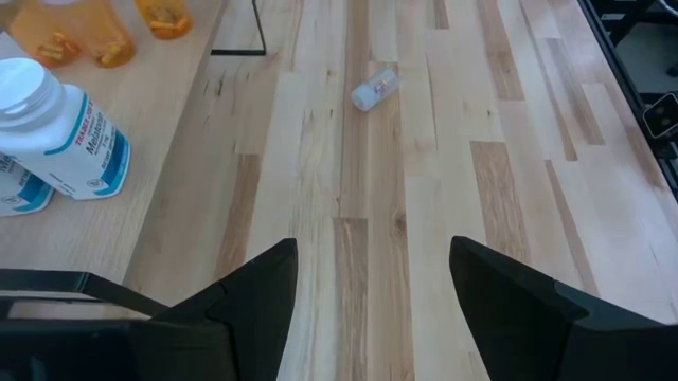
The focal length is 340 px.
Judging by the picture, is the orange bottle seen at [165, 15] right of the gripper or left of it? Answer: Left
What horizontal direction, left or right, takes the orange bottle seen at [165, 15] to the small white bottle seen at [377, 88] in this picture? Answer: Right
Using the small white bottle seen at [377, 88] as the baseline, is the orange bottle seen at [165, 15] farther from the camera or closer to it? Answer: Closer
